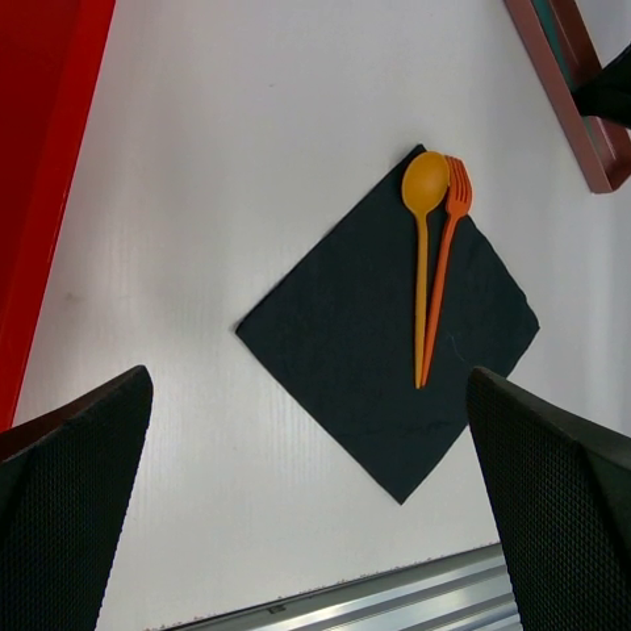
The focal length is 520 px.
Query: The orange fork seen at 459,197 is where the brown tray seen at 602,147 has to end up. Which way does it move, left or right?
Result: left
Query: Tell me if the yellow spoon seen at 427,174 is on the right or left side of the gripper as shown in the photo.
Result: right
